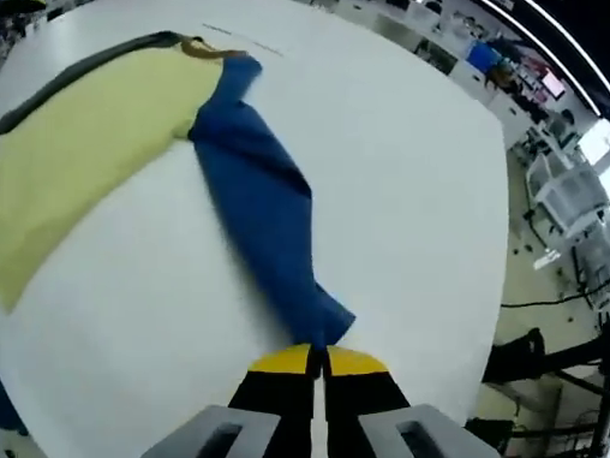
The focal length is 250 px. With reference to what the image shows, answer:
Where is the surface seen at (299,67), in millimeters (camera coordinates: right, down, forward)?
(-12, -264, 359)

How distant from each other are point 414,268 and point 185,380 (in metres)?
0.20

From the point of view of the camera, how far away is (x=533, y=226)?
1692mm

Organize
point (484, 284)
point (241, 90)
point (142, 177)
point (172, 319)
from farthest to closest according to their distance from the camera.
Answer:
point (241, 90) > point (484, 284) > point (142, 177) > point (172, 319)

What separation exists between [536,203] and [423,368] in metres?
1.80

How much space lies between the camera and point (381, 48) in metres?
0.59

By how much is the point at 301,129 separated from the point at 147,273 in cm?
21.3

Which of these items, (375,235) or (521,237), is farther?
(521,237)

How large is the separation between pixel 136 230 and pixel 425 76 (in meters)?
0.74

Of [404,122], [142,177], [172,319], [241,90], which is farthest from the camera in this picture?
[404,122]

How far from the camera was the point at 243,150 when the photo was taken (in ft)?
0.71

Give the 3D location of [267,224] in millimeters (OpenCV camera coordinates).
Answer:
(-27, -3, 180)

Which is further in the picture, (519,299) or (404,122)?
(519,299)

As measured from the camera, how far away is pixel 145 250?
0.16 metres

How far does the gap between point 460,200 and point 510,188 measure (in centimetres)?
254.3

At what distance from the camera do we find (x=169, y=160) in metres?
0.20

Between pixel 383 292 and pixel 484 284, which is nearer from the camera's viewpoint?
pixel 383 292

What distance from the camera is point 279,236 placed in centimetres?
17.4

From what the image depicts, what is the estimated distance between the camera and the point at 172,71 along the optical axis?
27.4 centimetres

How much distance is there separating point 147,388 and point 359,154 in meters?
0.29

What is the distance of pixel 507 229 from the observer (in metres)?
0.30

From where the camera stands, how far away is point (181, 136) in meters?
0.22

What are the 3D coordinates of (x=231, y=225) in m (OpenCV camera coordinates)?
(-0.055, -0.003, 0.183)
